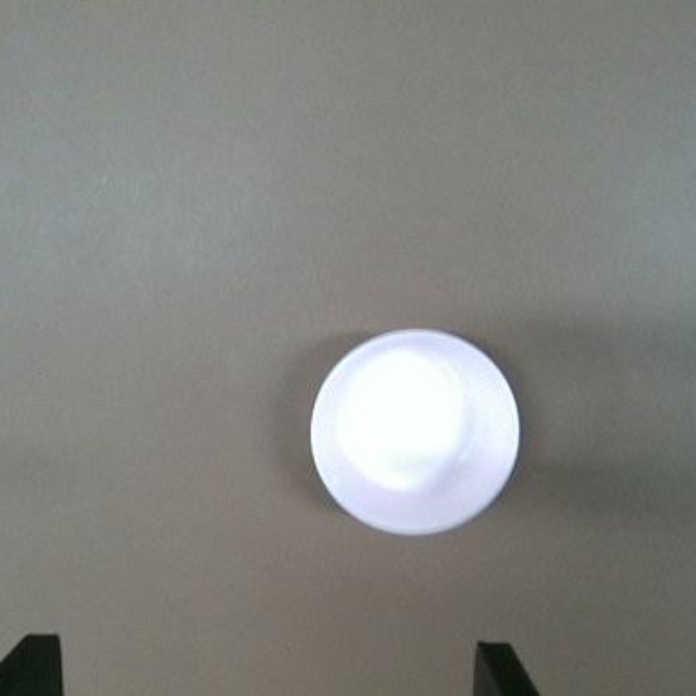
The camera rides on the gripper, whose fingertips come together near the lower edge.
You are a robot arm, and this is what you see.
Could you work out how far sideways the hand needs to shift to line up with the white bowl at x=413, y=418? Report lengths in meters. Count left as positive.
-0.073

In the direction the gripper is pointing, how far off is the white bowl? Report lengths in meters.
0.281

Need the vertical delta between the gripper's pointing axis and the white bowl in tool coordinates. Report lengths in meters. Positive means down.
-0.036

